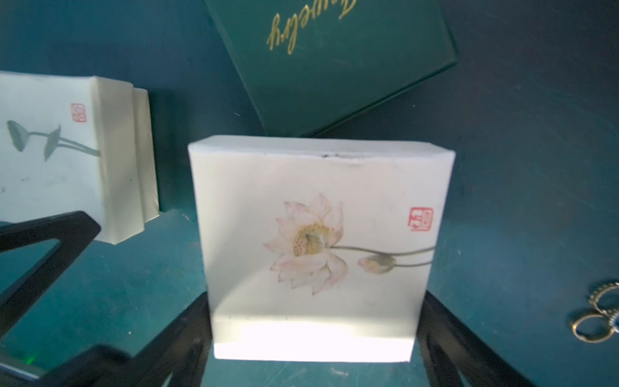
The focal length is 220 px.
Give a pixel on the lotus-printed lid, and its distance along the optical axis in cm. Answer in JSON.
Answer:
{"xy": [319, 241], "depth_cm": 7.7}

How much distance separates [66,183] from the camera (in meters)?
0.125

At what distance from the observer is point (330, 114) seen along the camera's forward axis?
0.096 metres

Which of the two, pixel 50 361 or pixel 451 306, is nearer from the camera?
pixel 451 306

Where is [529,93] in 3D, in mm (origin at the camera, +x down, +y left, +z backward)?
(-45, -113, -110)

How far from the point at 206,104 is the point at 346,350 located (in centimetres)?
14.7

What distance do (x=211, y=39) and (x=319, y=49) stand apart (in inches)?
3.12

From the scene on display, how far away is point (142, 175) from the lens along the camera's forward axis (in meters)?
0.145

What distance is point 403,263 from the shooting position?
0.079 meters

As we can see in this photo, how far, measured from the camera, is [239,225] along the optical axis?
76mm

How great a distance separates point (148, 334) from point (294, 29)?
9.94 inches

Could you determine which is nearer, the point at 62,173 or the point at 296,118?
the point at 296,118

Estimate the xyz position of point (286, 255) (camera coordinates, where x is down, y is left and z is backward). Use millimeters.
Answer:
(23, 8, -79)

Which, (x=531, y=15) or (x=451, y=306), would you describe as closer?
(x=531, y=15)

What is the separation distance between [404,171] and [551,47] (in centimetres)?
11.0

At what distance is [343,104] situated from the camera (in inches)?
3.71

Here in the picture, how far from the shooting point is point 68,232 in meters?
0.110

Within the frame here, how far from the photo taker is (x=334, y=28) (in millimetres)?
88

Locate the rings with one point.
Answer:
(597, 314)
